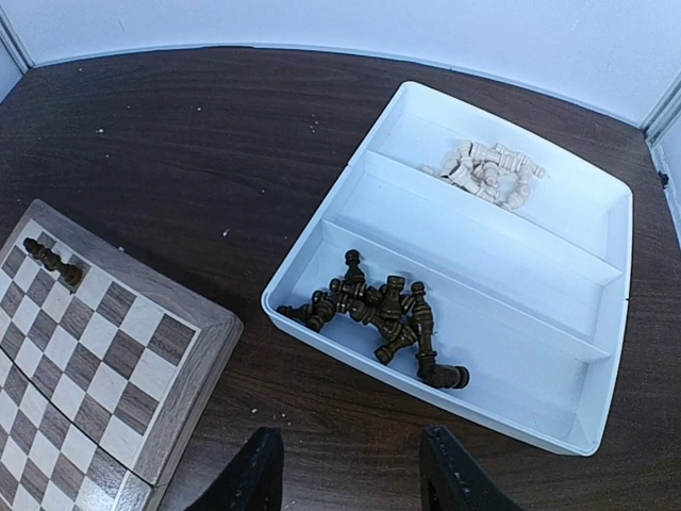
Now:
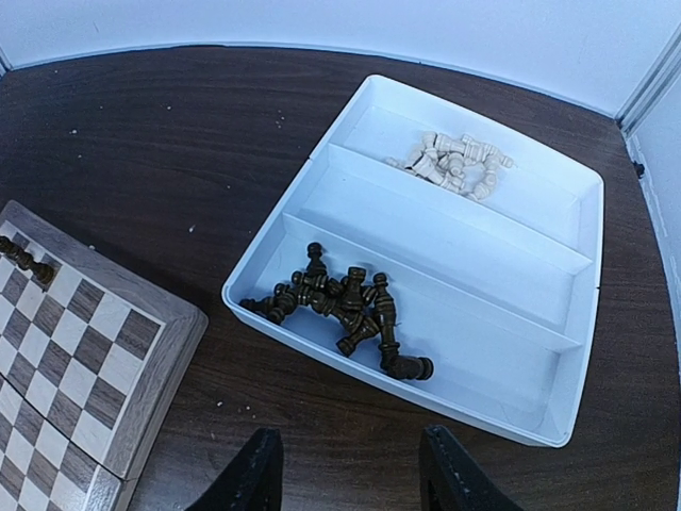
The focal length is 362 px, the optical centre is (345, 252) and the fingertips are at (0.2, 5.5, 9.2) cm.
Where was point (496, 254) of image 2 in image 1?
[529, 264]
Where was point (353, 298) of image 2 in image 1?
[392, 307]
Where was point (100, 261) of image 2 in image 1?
[131, 264]
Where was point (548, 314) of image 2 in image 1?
[578, 324]
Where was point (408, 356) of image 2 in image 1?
[446, 365]
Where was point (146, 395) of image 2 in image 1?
[180, 401]
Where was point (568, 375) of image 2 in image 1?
[597, 385]
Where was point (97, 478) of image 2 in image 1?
[126, 484]
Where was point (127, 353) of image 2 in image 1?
[160, 359]
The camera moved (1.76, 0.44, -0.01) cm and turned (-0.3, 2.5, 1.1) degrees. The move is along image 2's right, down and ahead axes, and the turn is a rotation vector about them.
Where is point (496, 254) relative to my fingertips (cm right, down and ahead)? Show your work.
Same point in image 1: (529, 264)
Lens distortion: too large to triangulate
Estimated depth ≈ 30.0 cm
Right of the camera ≈ 13.3 cm
Down from the camera ≈ 0.2 cm
From the fingertips = (right, down, depth) - fingertips = (13.3, 0.2, 30.0) - (0.2, 5.5, 9.2) = (13.1, -5.3, 20.8) cm
Is that point where the fingertips would close? no
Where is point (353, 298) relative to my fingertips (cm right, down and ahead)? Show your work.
Same point in image 1: (392, 307)
Lens distortion: small
With the camera's turn undone = (392, 307) rotated by (0.3, -2.5, -1.1) degrees = (377, 304)
Shift in x = 377 - 353 = 24 px
Pixels from centre = 377 - 345 = 32 px
Depth = (focal length × move right - pixels from centre × move ahead) / shift = (362 × 1.76 - 32 × (-0.01)) / 24 = (637.12 - (-0.32)) / 24 = 637.44 / 24 = 26.6 cm
Right of the camera = (x - centre x) × depth / focal length = (353 - 345) × 26.6 / 362 = 0.6 cm
Down from the camera = (y - centre y) × depth / focal length = (298 - 252) × 26.6 / 362 = 3.4 cm
From the fingertips = (right, down, depth) - fingertips = (0.6, 3.4, 26.6) - (0.2, 5.5, 9.2) = (0.4, -2.1, 17.4) cm
Is that point where the fingertips would close? no
